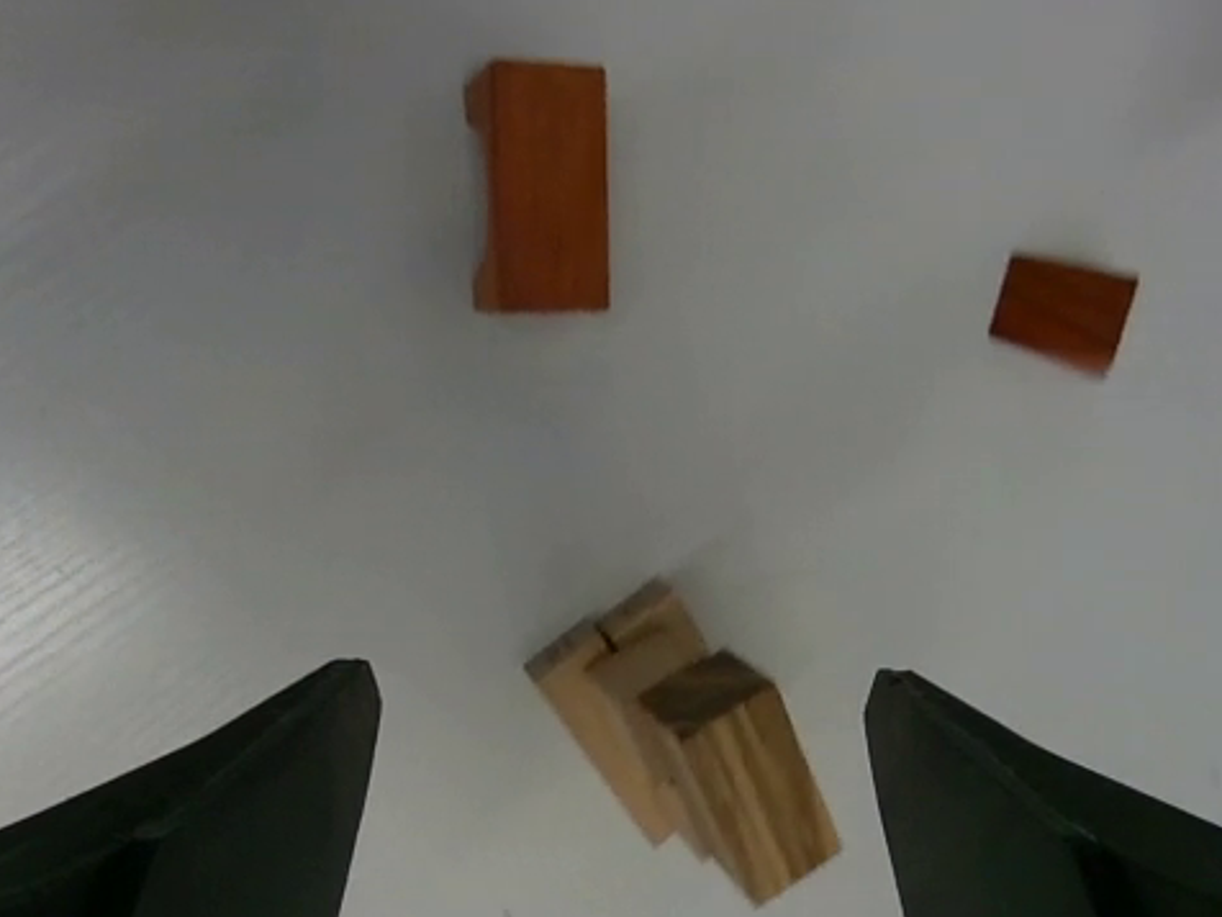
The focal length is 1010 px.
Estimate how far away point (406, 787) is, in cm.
30.3
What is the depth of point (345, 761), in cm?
14.8
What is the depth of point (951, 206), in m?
0.33
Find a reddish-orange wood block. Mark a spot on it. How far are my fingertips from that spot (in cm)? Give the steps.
Where the fingertips would meet: pixel (610, 709), depth ≈ 14.9 cm
Reddish-orange wood block: pixel (535, 111), depth ≈ 24.4 cm
Forward = object depth − fingertip depth = 24.4 − 14.9 = 9.5 cm
Right of the fingertips ≈ -2.0 cm
Down from the fingertips ≈ -13.1 cm
Distance = √(forward² + right² + down²) = √(9.5² + (-2.0)² + (-13.1)²) = 16.3 cm
